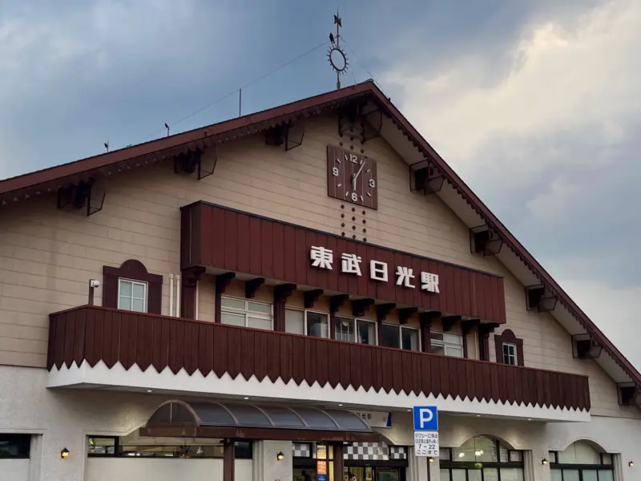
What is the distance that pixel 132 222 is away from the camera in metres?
20.7

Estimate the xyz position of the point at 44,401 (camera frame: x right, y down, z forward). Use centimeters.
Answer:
(-572, 333, 1845)

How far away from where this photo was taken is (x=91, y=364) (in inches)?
691

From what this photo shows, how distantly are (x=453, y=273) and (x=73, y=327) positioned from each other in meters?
13.0

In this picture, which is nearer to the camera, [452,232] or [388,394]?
[388,394]

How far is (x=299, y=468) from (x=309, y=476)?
432 millimetres

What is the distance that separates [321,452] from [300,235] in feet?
19.6

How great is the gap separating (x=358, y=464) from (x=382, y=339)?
11.9ft

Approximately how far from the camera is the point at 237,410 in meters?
19.4

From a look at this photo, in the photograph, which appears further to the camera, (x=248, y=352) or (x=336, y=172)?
(x=336, y=172)

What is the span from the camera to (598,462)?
3262cm

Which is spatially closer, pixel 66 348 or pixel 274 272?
pixel 66 348

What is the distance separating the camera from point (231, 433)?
18.4m

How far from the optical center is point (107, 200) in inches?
803

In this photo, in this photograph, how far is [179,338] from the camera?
19.1 m

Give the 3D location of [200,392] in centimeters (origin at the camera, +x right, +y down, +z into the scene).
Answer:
(-260, 330, 1933)

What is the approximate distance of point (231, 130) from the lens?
22.1m

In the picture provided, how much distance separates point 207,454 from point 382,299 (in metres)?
6.79

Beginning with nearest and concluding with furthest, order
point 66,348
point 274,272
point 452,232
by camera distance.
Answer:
point 66,348 < point 274,272 < point 452,232

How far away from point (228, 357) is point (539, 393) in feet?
40.3

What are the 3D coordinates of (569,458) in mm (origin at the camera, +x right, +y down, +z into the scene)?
(8854, 7742, 31672)

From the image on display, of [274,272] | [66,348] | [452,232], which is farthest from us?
[452,232]

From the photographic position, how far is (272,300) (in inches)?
919
